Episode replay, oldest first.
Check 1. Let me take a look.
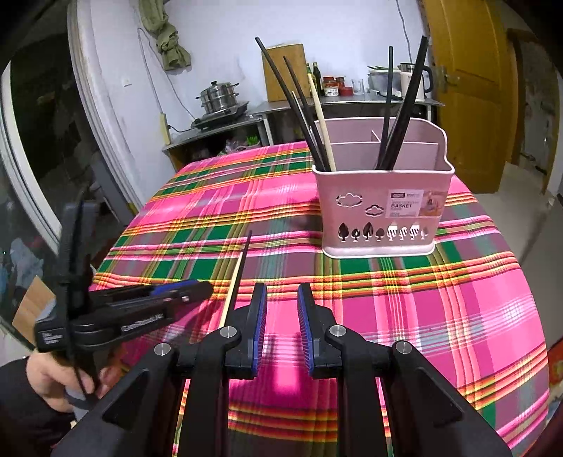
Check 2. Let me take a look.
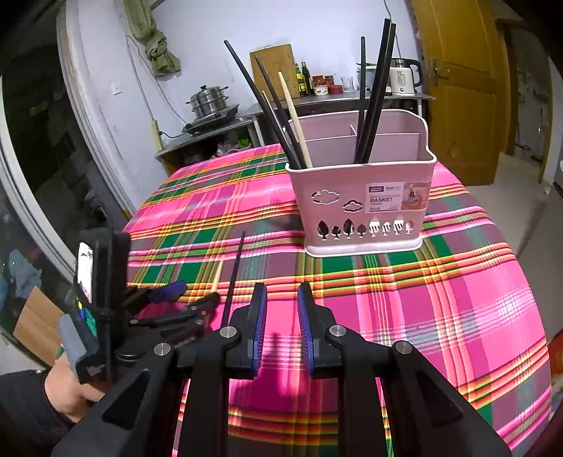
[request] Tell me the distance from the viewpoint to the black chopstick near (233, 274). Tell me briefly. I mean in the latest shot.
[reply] Looks like 263 millimetres.
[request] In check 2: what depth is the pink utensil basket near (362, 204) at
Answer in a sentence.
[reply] The pink utensil basket near (362, 204) sits about 198 millimetres away.
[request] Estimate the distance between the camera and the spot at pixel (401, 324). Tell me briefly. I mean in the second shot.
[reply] Roughly 166 millimetres from the viewpoint.
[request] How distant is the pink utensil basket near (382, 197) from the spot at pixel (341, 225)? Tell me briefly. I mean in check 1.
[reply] Around 55 millimetres.
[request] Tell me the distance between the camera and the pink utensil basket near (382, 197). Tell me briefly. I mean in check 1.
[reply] About 191 millimetres from the camera.
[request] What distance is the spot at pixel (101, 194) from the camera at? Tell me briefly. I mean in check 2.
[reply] Estimated at 1507 millimetres.
